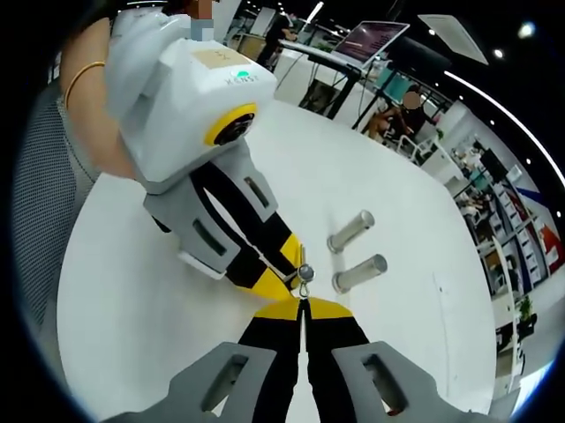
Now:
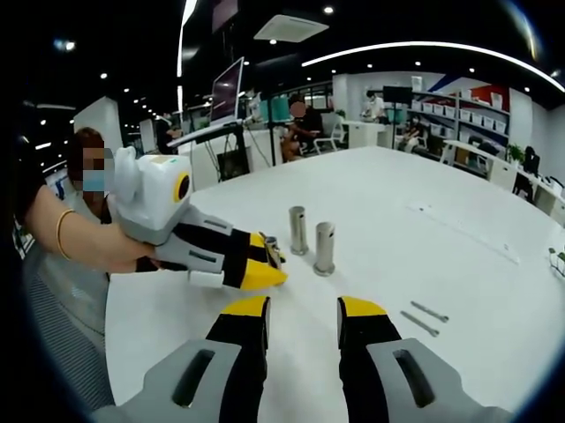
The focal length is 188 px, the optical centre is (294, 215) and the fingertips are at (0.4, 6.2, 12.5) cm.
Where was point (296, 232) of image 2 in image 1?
[348, 231]
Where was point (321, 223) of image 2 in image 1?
[379, 255]
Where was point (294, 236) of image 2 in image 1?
[343, 232]
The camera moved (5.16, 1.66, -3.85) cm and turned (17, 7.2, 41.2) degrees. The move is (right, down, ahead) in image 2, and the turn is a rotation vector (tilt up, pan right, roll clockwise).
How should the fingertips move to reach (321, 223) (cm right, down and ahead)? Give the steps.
Match in image 1: (379, 255)
Lens distortion: too large to triangulate
Estimated depth ≈ 19.3 cm
Right of the camera = (x - centre x) × depth / focal length = (321 - 294) × 19.3 / 188 = 2.8 cm
Down from the camera = (y - centre y) × depth / focal length = (223 - 215) × 19.3 / 188 = 0.8 cm
From the fingertips = (right, down, depth) - fingertips = (2.8, 0.8, 19.3) - (0.4, 6.2, 12.5) = (2.4, -5.4, 6.8) cm
Between the fingers? no
